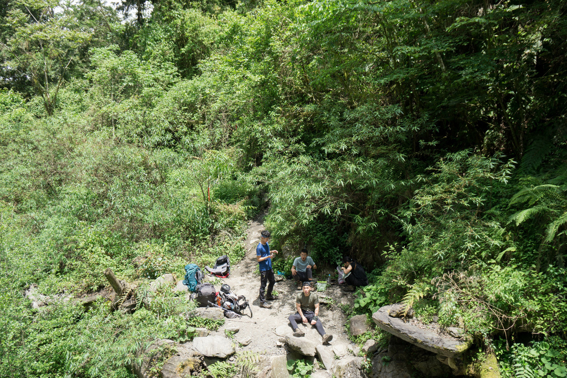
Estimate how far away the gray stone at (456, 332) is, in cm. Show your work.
Opposite edges: (447, 331), (463, 332)
Actual size ≈ 21.6 cm
Size in the image = sqrt((463 - 447)^2 + (332 - 331)^2) = 16 px
Focal length ≈ 320 px
Depth = focal length * actual size / size in the image = 320 * 21.6 / 16 = 432.0 cm
